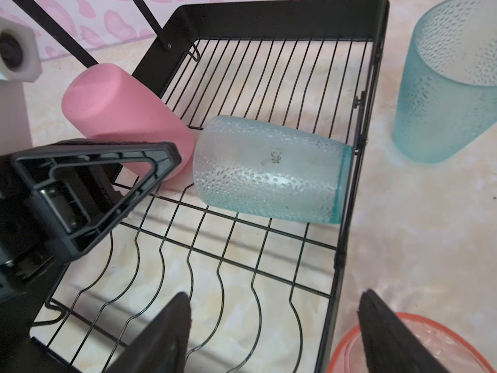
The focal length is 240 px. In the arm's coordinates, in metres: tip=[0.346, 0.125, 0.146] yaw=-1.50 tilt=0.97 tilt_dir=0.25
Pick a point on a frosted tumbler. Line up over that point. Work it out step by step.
Frosted tumbler: pixel (489, 42)
Spot straight below the gripper: (307, 303)
Gap right in the picture: about 0.160 m
Gap up in the picture: about 0.162 m
Picture right, in the arm's axes = (cos(yaw), sin(yaw)) = (cos(-1.50), sin(-1.50)) = (0.071, -0.997)
Picture up, in the arm's axes = (-sin(yaw), cos(yaw)) = (0.997, 0.071)
Move = gap right * picture right + gap up * picture up = 0.160 * (0.071, -0.997) + 0.162 * (0.997, 0.071) = (0.173, -0.148) m
Goal = tip + move = (0.346, 0.125) + (0.173, -0.148) = (0.519, -0.023) m
Distance to move = sqrt(0.173^2 + (-0.148)^2) = 0.228 m
Lined up before moving (within 0.02 m)? 0.228 >= 0.02, so no
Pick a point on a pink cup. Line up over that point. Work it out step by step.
Pink cup: pixel (111, 106)
Spot straight below the gripper: (307, 303)
Gap right in the picture: about -0.150 m
Gap up in the picture: about 0.147 m
Picture right, in the arm's axes = (cos(yaw), sin(yaw)) = (cos(-1.50), sin(-1.50)) = (0.071, -0.997)
Picture up, in the arm's axes = (-sin(yaw), cos(yaw)) = (0.997, 0.071)
Move = gap right * picture right + gap up * picture up = -0.150 * (0.071, -0.997) + 0.147 * (0.997, 0.071) = (0.136, 0.160) m
Goal = tip + move = (0.346, 0.125) + (0.136, 0.160) = (0.482, 0.285) m
Distance to move = sqrt(0.136^2 + 0.160^2) = 0.210 m
Lined up before moving (within 0.02 m)? 0.210 >= 0.02, so no
